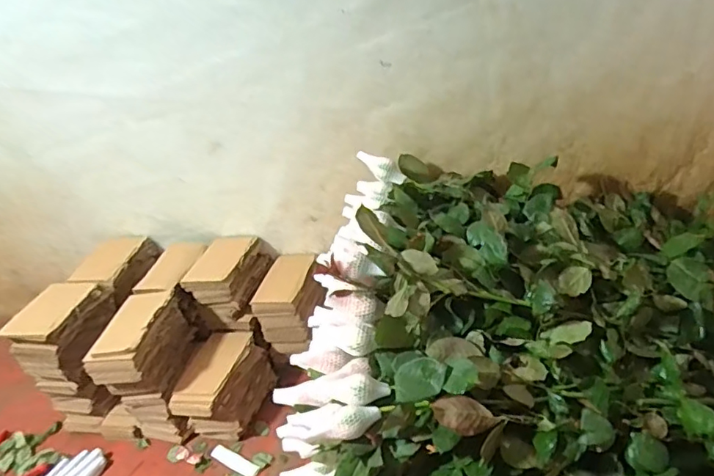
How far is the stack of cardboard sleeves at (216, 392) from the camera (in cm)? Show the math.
Edges: (253, 335), (192, 432)
Real size ≈ 20.2 cm
Apparent size = √((253 − 192)² + (432 − 335)²) = 115 px
Focal length ≈ 540 px
Depth = focal length × real size ÷ apparent size = 540 × 20.2 ÷ 115 = 94.9 cm
